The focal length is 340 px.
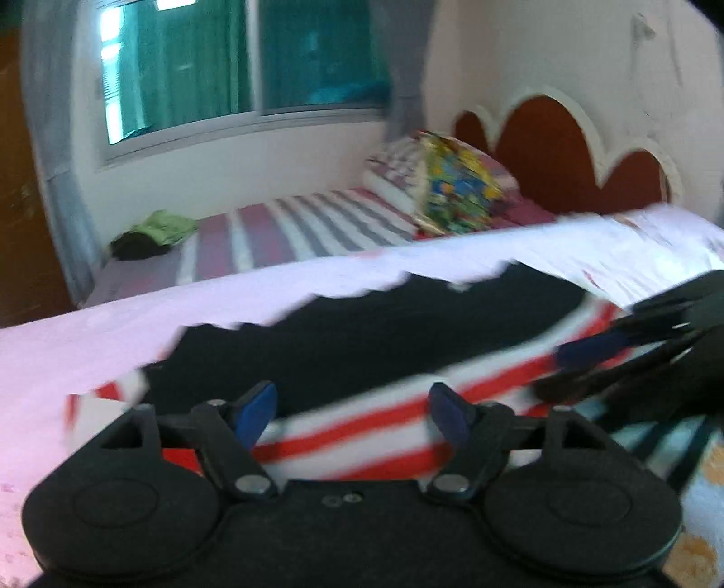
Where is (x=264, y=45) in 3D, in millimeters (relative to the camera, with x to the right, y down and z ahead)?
(-485, -1422, 1367)

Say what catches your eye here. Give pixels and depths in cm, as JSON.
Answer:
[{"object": "striped mattress", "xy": [280, 226], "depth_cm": 137.5}, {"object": "small garment", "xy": [362, 362], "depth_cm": 24.7}, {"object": "patterned pillow", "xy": [457, 186], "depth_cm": 129.8}, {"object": "pale pink sheet", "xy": [112, 326], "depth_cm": 29.5}, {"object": "green cloth", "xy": [164, 226], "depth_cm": 127.8}]

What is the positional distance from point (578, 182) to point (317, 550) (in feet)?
5.42

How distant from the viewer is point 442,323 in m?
0.28

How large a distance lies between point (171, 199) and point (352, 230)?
1027 mm

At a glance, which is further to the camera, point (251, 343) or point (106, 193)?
point (106, 193)

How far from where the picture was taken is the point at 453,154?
132.6 cm

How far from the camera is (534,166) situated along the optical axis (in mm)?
1402

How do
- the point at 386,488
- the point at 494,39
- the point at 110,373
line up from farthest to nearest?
the point at 494,39 > the point at 110,373 > the point at 386,488

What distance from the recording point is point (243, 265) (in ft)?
3.53

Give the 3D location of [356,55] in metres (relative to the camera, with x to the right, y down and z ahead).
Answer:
(0.011, -1.475, 1.570)

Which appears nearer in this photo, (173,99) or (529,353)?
(529,353)

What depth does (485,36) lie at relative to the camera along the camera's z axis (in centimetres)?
139.9

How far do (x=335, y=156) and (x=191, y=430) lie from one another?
75.35 inches

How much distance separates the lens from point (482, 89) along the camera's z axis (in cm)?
159.8

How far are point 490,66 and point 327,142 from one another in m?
1.09

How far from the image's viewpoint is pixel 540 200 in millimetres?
1426

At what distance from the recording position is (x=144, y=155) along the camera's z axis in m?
1.38
